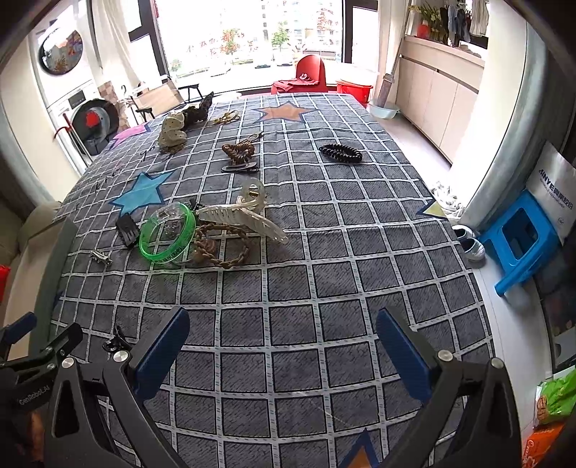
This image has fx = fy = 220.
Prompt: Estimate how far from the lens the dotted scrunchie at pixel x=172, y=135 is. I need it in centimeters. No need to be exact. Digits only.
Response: 36

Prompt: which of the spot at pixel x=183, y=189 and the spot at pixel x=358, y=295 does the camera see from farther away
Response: spot at pixel x=183, y=189

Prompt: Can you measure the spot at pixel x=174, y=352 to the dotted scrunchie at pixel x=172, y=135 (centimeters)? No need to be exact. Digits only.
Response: 42

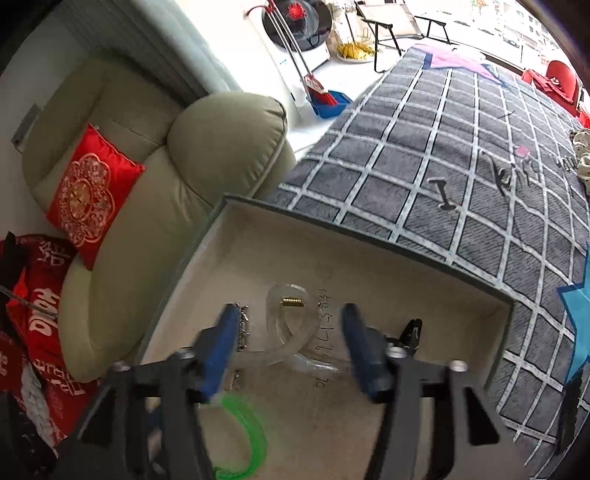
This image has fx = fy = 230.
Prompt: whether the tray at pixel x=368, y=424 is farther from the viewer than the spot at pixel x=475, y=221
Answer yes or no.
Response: No.

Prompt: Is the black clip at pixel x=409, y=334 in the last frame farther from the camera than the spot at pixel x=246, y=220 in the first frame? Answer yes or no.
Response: No.

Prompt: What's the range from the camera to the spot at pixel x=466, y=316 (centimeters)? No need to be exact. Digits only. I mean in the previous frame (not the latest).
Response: 15

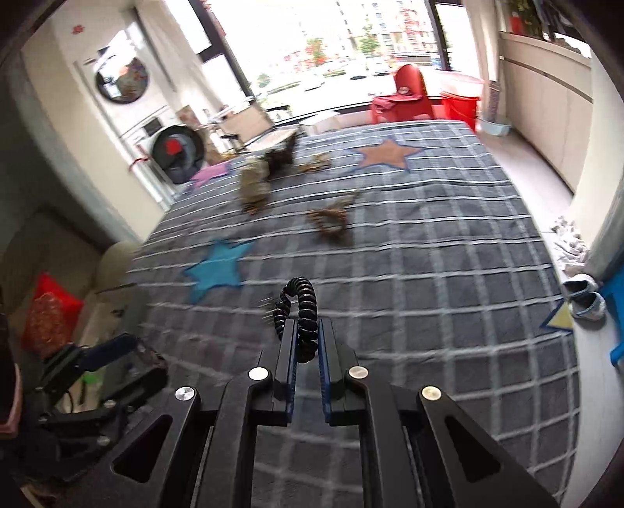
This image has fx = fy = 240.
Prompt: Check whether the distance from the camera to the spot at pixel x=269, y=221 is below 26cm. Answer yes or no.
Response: No.

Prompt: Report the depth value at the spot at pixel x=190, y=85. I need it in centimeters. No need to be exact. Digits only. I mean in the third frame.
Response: 150

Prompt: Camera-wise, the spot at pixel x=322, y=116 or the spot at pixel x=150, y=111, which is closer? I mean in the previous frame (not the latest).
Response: spot at pixel x=150, y=111

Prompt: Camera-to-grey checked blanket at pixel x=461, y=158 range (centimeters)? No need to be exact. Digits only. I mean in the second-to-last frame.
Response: 14

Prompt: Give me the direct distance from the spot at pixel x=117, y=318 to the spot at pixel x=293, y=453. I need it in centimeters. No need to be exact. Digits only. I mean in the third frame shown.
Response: 36

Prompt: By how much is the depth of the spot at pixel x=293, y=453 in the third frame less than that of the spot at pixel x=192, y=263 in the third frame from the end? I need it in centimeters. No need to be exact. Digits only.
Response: 6

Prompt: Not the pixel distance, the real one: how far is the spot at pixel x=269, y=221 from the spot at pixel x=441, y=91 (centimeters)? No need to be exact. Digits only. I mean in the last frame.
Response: 180

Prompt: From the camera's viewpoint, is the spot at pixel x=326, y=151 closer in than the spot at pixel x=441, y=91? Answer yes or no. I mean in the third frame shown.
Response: Yes.

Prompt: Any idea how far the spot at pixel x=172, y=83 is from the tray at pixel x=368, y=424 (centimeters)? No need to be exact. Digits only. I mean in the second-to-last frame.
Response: 98

